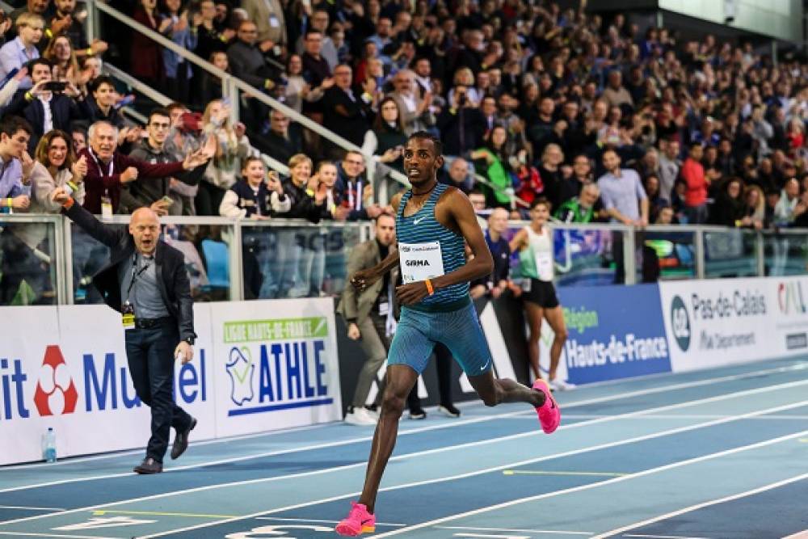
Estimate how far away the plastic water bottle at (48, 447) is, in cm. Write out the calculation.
Edges: (48, 427), (50, 462)
Real span: about 30.1 cm
Apparent span = sqrt((50 - 48)^2 + (462 - 427)^2) = 35 px
Focal length: about 1580 px
Distance = focal length * real span / apparent span = 1580 * 30.1 / 35 = 1358.8 cm
